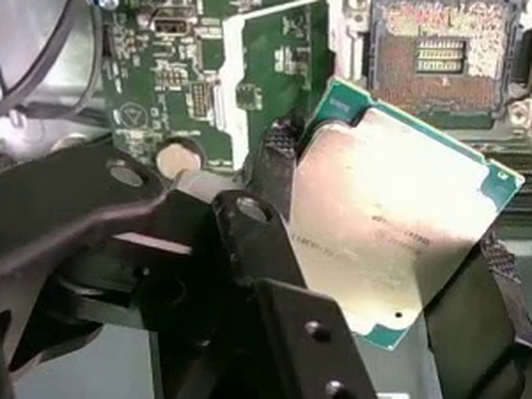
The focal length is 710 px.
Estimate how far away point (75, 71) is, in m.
0.314
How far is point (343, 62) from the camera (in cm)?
28.6
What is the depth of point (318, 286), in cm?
15.7
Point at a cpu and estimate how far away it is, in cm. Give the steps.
Location: (383, 236)
Edges: (293, 174), (459, 266)
Size in pixels = sqrt((459 - 293)^2 + (266 - 174)^2) = 190 px
True size: about 4.2 cm
Depth = focal length * true size / size in pixels = 710 * 4.2 / 190 = 15.7 cm
